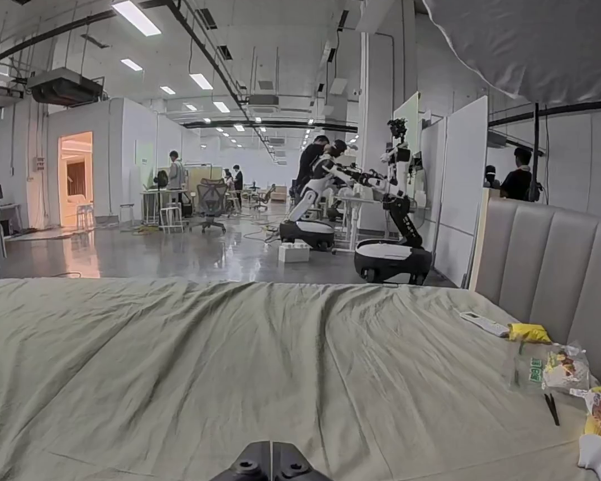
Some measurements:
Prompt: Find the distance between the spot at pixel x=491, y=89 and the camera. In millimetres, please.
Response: 7134 mm

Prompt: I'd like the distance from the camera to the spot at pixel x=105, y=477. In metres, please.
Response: 0.233 m

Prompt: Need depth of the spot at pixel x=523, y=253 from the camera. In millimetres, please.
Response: 810 mm

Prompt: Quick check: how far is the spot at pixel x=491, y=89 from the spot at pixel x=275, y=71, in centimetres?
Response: 563.6 cm

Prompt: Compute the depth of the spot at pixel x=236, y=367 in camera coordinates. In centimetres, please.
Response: 50.3 cm

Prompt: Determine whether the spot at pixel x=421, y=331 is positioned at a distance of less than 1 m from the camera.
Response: Yes

